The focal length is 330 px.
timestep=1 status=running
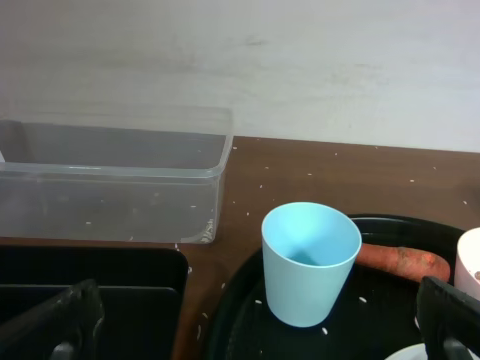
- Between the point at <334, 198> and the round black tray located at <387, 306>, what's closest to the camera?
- the round black tray located at <387, 306>
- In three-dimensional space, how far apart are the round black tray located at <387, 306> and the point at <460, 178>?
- 33 cm
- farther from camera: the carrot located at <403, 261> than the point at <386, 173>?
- no
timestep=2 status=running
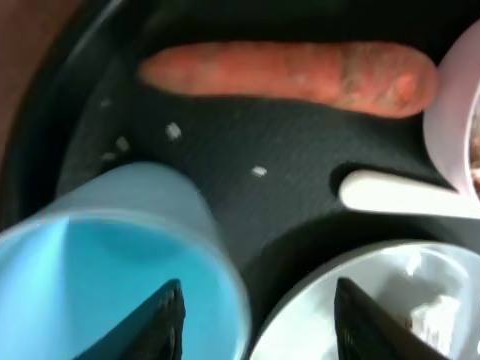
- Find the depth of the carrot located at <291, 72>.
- 13 cm
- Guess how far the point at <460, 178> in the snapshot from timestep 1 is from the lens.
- 50 cm
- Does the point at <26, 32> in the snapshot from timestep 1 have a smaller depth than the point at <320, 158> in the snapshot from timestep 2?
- no
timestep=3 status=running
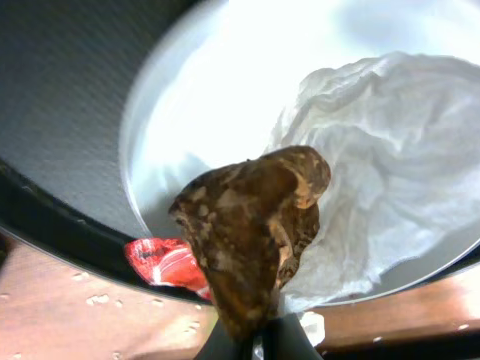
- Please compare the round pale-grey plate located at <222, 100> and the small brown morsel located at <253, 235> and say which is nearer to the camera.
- the small brown morsel
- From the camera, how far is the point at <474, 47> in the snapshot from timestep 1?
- 51 cm
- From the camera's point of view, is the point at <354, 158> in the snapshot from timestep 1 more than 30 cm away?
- yes
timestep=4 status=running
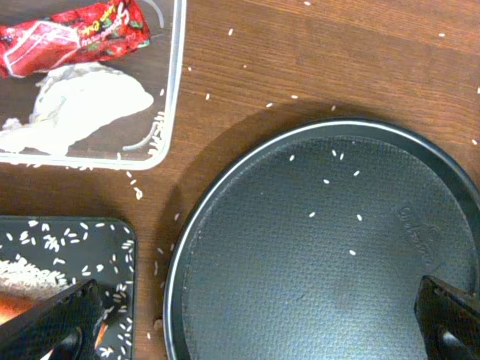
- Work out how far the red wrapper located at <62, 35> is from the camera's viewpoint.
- 29 cm
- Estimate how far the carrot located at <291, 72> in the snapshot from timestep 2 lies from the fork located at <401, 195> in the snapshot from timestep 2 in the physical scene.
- 10 cm
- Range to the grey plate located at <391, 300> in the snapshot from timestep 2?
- 21 cm
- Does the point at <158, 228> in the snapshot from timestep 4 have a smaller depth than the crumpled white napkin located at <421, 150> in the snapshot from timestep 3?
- no
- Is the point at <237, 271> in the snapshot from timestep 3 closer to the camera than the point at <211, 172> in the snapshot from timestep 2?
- yes
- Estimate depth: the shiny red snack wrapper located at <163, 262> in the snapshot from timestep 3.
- 18 cm
